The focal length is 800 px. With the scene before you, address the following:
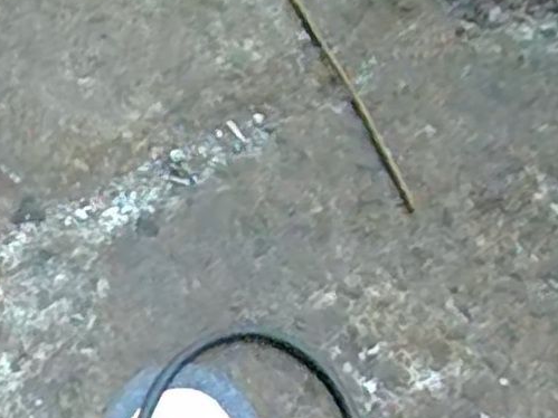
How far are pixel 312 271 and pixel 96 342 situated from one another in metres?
0.160

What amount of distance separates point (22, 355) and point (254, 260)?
17.3cm

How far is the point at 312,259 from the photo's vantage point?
22.65 inches

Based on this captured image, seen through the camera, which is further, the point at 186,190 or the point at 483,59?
the point at 483,59

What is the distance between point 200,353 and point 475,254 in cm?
21.5

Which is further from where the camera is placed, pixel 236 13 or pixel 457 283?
pixel 236 13

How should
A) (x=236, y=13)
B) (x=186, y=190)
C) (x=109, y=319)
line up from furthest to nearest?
(x=236, y=13) > (x=186, y=190) > (x=109, y=319)

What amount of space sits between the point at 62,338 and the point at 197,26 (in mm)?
269

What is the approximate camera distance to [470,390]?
556 millimetres

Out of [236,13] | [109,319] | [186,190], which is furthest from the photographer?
[236,13]

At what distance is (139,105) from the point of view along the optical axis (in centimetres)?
60.1

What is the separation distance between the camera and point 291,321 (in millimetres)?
549

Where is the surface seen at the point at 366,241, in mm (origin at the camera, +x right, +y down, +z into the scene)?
(62, 24, 585)

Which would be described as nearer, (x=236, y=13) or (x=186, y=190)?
(x=186, y=190)

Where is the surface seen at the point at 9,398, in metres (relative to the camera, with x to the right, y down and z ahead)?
(-0.179, 0.126, 0.511)

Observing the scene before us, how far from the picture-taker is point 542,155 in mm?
632

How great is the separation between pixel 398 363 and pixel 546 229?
6.09 inches

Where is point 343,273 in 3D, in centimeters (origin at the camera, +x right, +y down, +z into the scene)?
(4.5, 4.6, 57.6)

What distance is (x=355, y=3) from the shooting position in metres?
0.666

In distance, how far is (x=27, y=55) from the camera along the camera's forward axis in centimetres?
60.2

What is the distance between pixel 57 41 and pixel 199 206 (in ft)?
0.578

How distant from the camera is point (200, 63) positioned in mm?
624

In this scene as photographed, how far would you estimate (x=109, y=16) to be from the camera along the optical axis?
0.627 m
